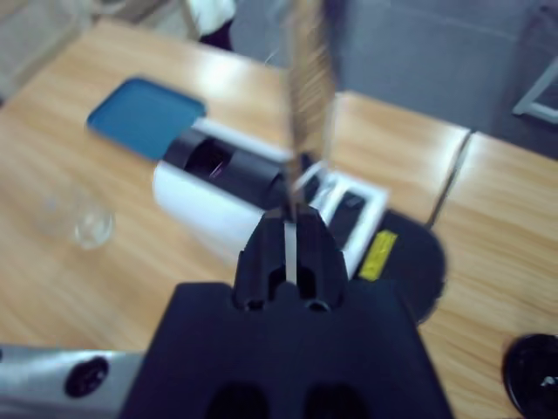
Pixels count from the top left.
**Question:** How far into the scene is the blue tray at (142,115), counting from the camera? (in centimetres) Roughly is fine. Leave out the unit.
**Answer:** 55

